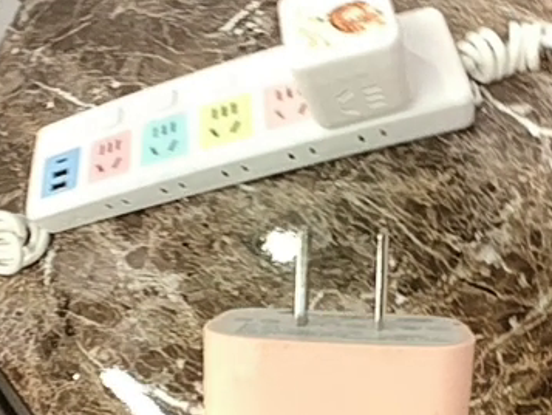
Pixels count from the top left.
[request] Let me know the depth of the point at (53,225). I need it in inches. Leave out the unit.
[reply] 13.8
[request] Which one is farther, camera-wise: the point at (192,8) or the point at (490,112)?
[reply] point at (192,8)
[request] camera distance: the point at (432,285) less than the point at (130,68)? (yes/no)
[reply] Yes.
[request] Is the point at (143,147) farther from the camera than the point at (456,61), or is it the other way around?
[reply] point at (143,147)
[request] Give the 3D distance separating the point at (192,8) and the point at (432,285). I need it in inches. Leave out the unit.
[reply] 11.9
